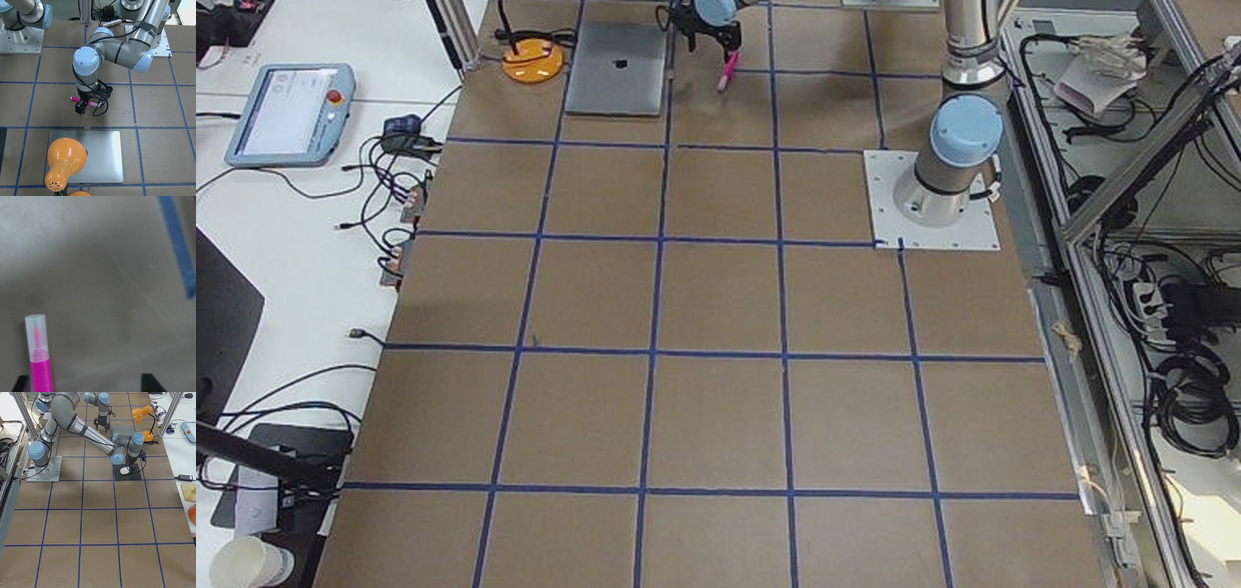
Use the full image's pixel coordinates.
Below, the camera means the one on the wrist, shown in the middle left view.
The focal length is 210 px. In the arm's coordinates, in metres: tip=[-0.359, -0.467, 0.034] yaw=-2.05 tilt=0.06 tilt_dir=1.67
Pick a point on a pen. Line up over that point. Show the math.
Pen: at (41, 371)
Where the gripper would land: (83, 360)
Gap right in the picture ~ -0.039 m
Gap up in the picture ~ -0.006 m
Picture right, in the arm's axes = (cos(yaw), sin(yaw)) = (cos(-2.05), sin(-2.05)) = (-0.461, -0.887)
Picture up, in the arm's axes = (-sin(yaw), cos(yaw)) = (0.887, -0.461)
Move = gap right * picture right + gap up * picture up = -0.039 * (-0.461, -0.887) + (-0.006) * (0.887, -0.461) = (0.013, 0.037) m
Goal = tip + move = (-0.359, -0.467) + (0.013, 0.037) = (-0.346, -0.430) m
Length of the move = sqrt(0.013**2 + 0.037**2) = 0.039 m
Lined up before the move (within 0.02 m)? 0.039 >= 0.02, so no
